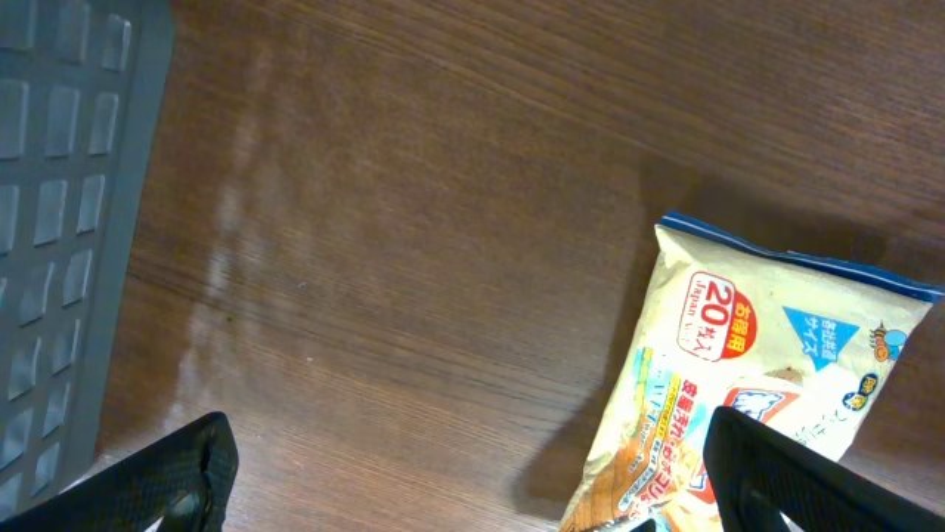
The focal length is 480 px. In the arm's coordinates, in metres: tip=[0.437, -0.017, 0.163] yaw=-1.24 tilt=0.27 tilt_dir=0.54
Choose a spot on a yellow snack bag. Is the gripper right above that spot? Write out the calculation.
Yellow snack bag: pixel (772, 333)
Spot straight below the gripper: (490, 269)
Offset right in the picture ~ 0.128 m
Offset up in the picture ~ -0.018 m
Picture right, in the arm's axes = (cos(yaw), sin(yaw)) = (cos(-1.24), sin(-1.24)) = (0.325, -0.946)
Picture up, in the arm's axes = (-sin(yaw), cos(yaw)) = (0.946, 0.325)
Move = offset right * picture right + offset up * picture up = 0.128 * (0.325, -0.946) + (-0.018) * (0.946, 0.325) = (0.025, -0.127) m
New position = tip + move = (0.437, -0.017) + (0.025, -0.127) = (0.462, -0.144) m
Length of the move = sqrt(0.025**2 + (-0.127)**2) = 0.129 m
Lined up (within 0.02 m)? 0.129 >= 0.02, so no
